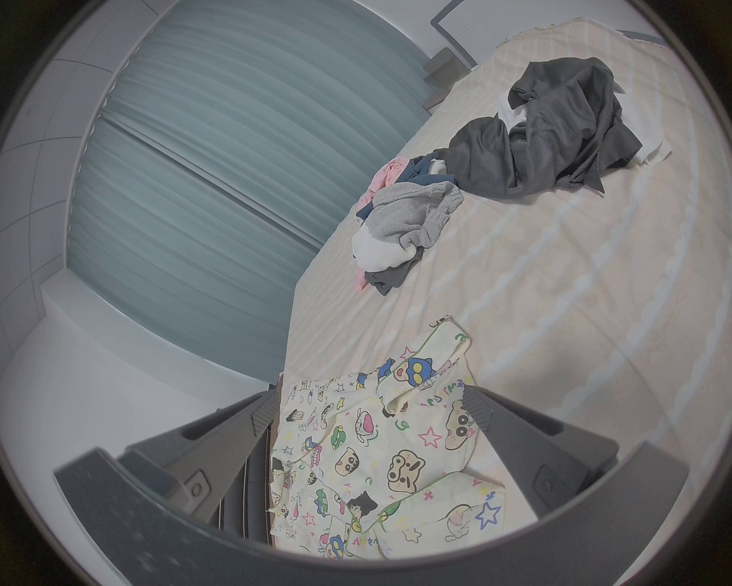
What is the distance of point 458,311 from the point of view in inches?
9.99

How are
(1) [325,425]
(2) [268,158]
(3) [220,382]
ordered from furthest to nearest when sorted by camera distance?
(3) [220,382], (2) [268,158], (1) [325,425]

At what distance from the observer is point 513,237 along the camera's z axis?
9.02 inches

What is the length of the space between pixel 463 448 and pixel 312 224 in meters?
1.437

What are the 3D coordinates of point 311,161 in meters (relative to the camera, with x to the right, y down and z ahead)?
(-0.361, -0.878, 1.134)

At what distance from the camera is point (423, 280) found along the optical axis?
337 millimetres

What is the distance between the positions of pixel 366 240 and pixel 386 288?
107 mm

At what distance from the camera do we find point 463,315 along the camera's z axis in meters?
0.244

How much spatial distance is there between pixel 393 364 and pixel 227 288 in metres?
1.643

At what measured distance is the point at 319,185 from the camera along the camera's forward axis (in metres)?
1.226

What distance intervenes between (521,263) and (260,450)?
214.2 centimetres

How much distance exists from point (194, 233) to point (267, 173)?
705mm

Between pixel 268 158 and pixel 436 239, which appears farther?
pixel 268 158

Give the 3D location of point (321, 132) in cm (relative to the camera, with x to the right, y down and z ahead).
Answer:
(-28.7, -105.1, 105.6)

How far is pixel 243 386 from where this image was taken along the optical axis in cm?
174.7

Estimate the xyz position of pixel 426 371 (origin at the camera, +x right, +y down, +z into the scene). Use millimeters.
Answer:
(77, 98, 233)

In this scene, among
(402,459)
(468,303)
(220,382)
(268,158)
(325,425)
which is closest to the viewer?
(402,459)

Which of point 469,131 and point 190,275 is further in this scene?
point 190,275

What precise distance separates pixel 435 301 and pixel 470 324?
0.071 m

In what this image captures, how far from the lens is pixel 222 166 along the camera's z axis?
979 mm

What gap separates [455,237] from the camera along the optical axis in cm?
32.6

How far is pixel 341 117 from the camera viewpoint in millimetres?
1028

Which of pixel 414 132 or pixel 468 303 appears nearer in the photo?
pixel 468 303
